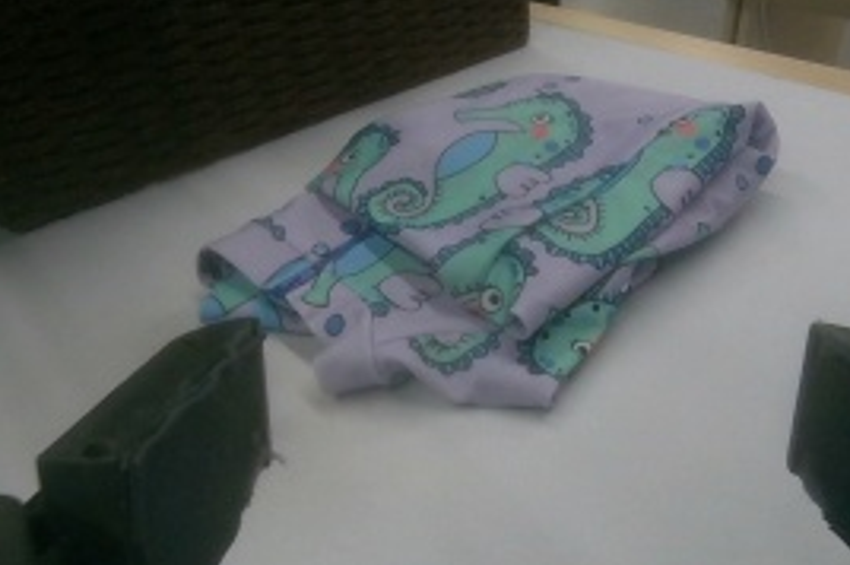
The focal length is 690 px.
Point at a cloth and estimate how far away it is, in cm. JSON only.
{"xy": [458, 252], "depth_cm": 24.5}
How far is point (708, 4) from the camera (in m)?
1.718
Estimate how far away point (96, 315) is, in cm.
29.4
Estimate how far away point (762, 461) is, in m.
0.211
